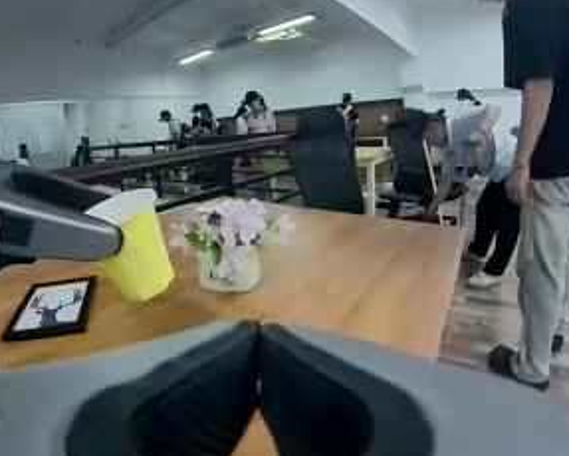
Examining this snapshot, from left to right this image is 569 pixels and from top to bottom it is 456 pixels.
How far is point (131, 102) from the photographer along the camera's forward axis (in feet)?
15.557

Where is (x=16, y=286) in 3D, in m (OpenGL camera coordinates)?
(-0.628, -0.167, -0.564)

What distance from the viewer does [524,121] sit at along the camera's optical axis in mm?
785

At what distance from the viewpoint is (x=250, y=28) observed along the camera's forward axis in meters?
4.800

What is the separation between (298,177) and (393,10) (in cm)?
387.7

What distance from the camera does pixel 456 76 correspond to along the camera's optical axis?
4.483 m

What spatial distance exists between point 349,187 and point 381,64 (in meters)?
4.626

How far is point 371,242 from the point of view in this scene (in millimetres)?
805

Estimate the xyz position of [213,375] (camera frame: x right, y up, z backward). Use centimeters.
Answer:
(-2.0, -4.4, -8.4)

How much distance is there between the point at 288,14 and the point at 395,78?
2.345 meters

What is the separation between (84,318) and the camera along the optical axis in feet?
1.564

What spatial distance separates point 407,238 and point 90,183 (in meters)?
1.061

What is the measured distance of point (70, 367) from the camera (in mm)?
66

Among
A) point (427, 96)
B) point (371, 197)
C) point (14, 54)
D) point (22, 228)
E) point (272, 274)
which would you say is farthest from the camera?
point (427, 96)

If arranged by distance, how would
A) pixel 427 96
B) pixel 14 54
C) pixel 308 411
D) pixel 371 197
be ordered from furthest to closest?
pixel 427 96 > pixel 14 54 > pixel 371 197 > pixel 308 411

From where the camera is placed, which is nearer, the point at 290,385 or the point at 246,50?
the point at 290,385

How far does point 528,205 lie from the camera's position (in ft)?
2.970

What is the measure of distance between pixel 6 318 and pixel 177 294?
0.352 m

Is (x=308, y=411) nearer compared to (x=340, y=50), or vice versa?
(x=308, y=411)

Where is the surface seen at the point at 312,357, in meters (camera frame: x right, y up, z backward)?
(0.008, -0.038, -0.088)

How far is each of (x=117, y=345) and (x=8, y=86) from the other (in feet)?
17.695

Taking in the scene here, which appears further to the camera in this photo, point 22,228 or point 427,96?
point 427,96

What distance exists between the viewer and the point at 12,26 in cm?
285.6
